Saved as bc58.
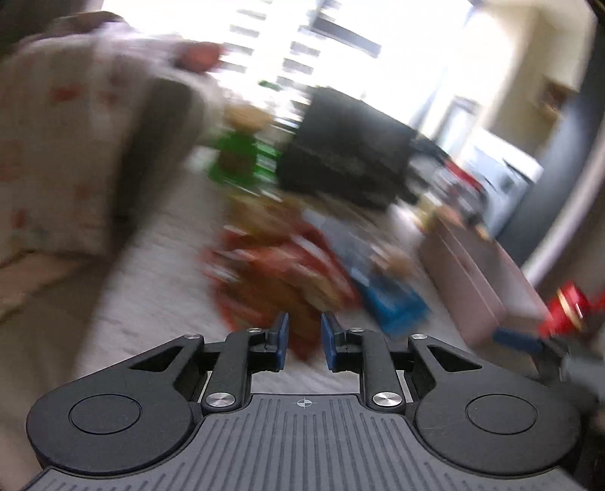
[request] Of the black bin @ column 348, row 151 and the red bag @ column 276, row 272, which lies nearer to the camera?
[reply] the red bag
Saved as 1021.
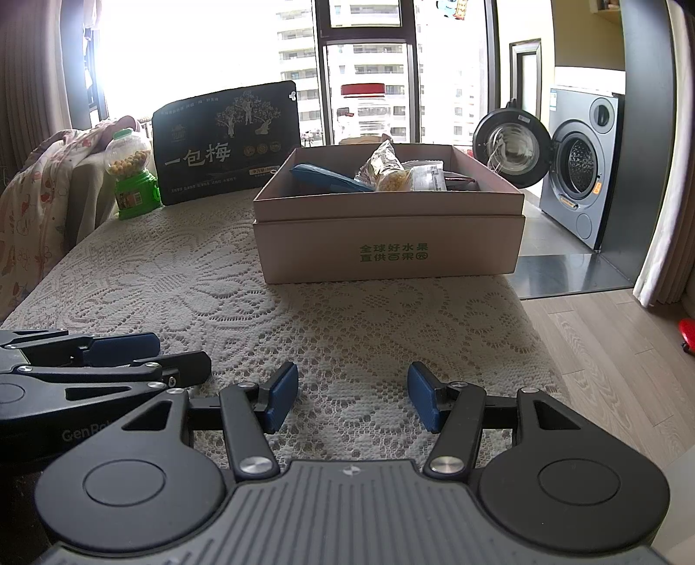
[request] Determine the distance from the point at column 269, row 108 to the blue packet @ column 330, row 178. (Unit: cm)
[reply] 26.2cm
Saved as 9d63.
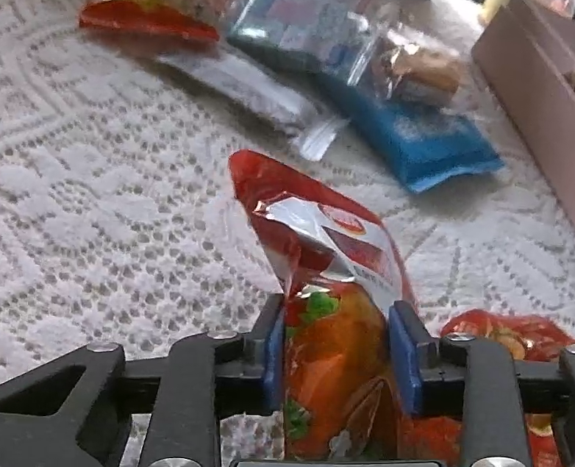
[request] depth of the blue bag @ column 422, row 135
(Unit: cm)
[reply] 27.3cm
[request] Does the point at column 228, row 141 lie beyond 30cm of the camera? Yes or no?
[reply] no
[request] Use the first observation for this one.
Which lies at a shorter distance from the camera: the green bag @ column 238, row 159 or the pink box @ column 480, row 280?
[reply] the pink box
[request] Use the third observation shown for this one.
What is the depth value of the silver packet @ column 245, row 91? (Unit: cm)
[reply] 25.1cm
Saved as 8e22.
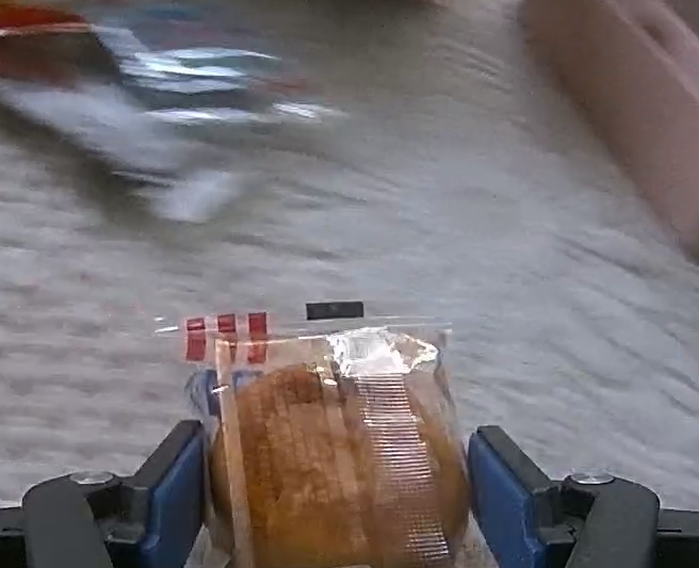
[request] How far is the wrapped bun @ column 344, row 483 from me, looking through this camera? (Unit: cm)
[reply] 12.7cm
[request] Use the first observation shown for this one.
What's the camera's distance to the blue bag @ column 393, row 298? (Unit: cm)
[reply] 28.2cm
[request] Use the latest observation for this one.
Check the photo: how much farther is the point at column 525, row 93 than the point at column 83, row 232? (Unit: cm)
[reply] 15.1cm
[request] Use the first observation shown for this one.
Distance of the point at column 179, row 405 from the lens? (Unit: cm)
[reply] 5.5cm
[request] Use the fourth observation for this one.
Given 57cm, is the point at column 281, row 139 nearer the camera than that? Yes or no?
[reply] yes
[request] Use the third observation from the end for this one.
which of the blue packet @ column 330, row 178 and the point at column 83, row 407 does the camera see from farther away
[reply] the blue packet @ column 330, row 178
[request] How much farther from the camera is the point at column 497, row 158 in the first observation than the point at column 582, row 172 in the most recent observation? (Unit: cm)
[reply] 123.1cm
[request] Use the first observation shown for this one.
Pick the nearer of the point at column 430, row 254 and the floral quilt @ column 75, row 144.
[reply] the floral quilt @ column 75, row 144
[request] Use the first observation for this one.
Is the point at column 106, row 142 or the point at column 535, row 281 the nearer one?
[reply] the point at column 106, row 142
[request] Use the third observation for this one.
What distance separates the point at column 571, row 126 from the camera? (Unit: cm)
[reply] 31.2cm
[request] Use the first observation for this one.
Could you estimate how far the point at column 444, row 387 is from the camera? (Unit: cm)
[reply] 6.1cm
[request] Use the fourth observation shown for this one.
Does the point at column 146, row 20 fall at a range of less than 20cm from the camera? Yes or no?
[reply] no
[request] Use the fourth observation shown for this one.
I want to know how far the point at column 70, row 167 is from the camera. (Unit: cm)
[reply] 22.4cm
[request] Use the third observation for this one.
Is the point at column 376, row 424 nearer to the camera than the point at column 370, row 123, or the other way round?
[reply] the point at column 376, row 424
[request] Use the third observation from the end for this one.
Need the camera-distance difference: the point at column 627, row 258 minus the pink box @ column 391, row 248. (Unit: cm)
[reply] 86.3cm
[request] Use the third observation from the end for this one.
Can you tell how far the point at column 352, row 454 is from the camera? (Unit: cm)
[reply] 13.0cm
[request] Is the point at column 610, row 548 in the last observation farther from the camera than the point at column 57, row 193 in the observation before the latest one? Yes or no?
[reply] no
